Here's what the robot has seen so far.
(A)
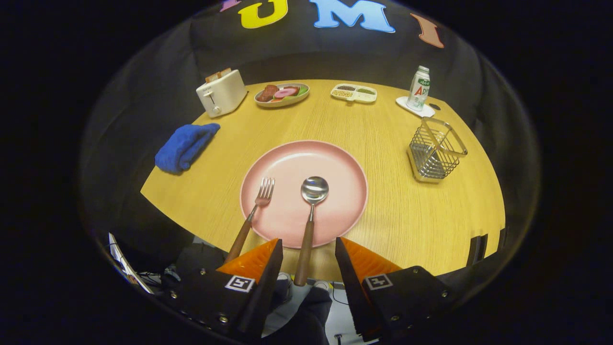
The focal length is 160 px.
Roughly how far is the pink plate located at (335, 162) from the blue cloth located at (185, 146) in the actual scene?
38.1 centimeters
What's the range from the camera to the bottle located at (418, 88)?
33.4 centimeters
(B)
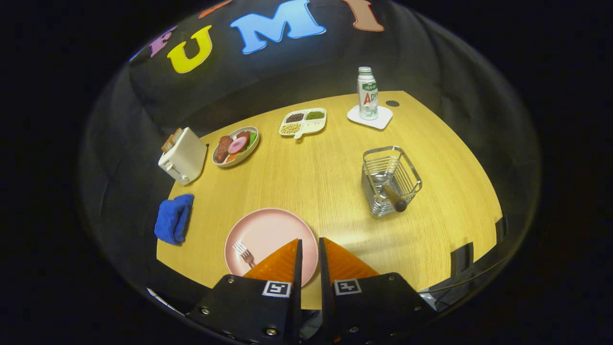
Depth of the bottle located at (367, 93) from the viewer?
36.7 centimeters
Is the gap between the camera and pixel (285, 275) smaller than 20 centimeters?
yep
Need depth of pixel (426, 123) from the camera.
38.2 centimeters
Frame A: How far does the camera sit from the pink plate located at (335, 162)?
27.5 centimeters
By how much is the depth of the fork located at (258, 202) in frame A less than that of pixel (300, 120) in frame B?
27.5 centimeters
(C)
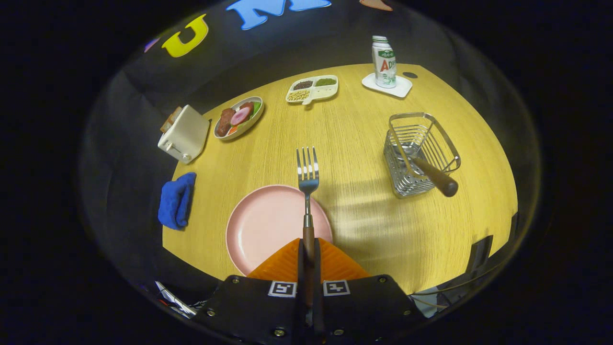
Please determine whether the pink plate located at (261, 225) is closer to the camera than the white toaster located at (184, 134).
yep
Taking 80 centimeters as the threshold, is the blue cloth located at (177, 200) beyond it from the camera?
nope
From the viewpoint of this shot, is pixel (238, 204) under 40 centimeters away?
yep
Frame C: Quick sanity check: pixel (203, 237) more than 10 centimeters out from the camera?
yep
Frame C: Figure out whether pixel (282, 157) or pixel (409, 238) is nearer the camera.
pixel (409, 238)
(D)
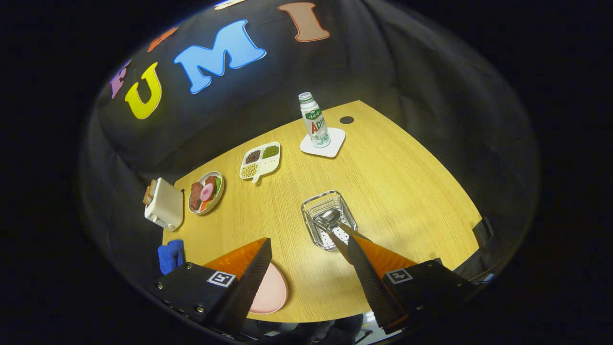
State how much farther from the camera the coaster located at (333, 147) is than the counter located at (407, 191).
15.8 centimeters
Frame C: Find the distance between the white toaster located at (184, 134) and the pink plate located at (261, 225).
43.0 centimeters
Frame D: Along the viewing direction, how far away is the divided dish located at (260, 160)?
52.0 centimeters
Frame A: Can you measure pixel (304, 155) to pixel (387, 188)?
16.5 centimeters
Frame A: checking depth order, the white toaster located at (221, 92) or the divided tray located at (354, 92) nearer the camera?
the white toaster
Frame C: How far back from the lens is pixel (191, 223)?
34.7 centimeters
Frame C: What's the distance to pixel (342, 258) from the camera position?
10.3 centimeters
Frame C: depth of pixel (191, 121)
41.0 centimeters
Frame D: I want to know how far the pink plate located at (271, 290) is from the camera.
24.5 centimeters
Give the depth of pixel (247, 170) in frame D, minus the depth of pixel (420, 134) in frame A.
28.4 centimeters
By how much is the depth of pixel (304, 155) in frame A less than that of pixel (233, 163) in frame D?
30.2 centimeters
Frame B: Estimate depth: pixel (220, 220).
34.9 centimeters
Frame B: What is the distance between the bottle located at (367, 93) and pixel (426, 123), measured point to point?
22.7 centimeters
